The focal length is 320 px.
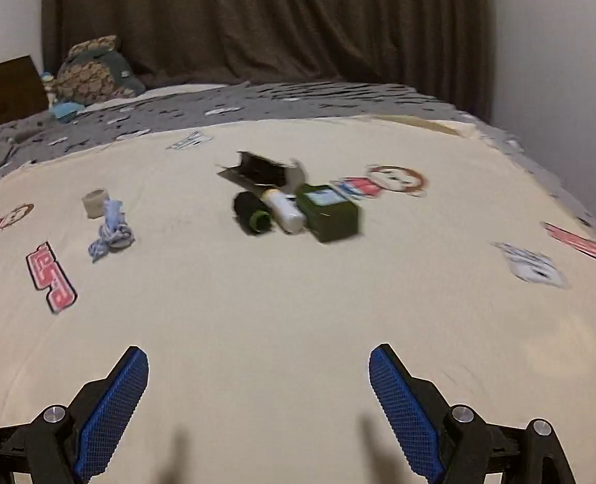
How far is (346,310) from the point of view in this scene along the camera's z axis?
0.203 m

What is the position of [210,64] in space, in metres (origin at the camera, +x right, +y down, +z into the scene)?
(-0.422, -0.936, 1.413)

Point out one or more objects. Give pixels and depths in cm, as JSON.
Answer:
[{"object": "bed", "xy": [257, 320], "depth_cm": 19.8}, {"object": "black roll", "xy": [252, 214], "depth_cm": 27.5}, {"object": "green box", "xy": [329, 213], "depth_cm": 25.8}]

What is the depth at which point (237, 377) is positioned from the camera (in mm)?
163

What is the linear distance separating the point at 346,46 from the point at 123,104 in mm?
1081

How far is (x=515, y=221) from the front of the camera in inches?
11.48

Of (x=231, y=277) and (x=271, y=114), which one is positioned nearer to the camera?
(x=231, y=277)

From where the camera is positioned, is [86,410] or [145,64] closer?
[86,410]

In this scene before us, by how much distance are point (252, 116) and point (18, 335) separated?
611 millimetres

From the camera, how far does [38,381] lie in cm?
14.3

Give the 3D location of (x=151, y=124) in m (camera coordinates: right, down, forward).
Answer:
(-0.363, -0.309, 0.705)

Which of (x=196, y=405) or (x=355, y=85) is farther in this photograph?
(x=355, y=85)

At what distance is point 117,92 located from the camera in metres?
1.376

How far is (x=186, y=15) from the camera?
125.2 cm

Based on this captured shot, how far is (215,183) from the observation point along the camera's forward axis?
37.5cm

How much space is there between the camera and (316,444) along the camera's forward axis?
131 mm

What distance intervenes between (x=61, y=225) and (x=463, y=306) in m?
0.438

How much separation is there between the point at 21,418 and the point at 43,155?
2.765 ft
